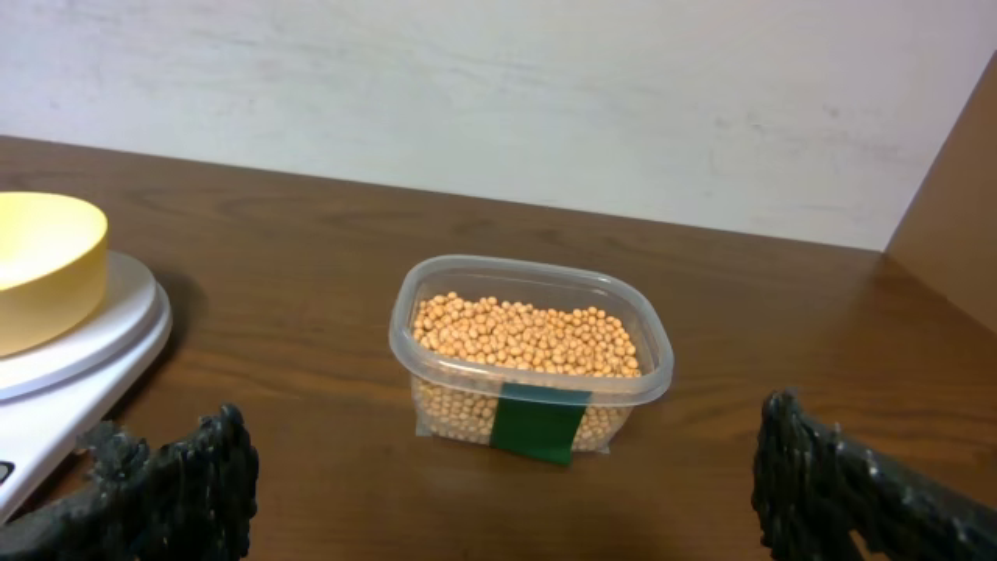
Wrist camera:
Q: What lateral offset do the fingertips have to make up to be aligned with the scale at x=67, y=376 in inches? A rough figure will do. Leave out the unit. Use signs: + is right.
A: -9
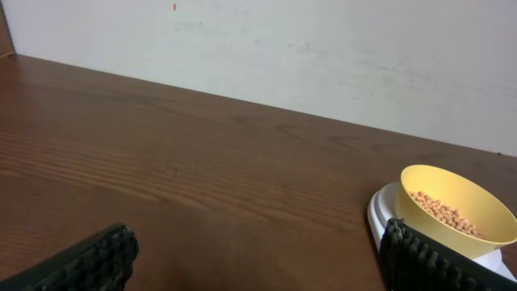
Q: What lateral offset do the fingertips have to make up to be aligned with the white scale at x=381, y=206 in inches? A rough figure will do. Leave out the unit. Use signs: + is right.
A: 6
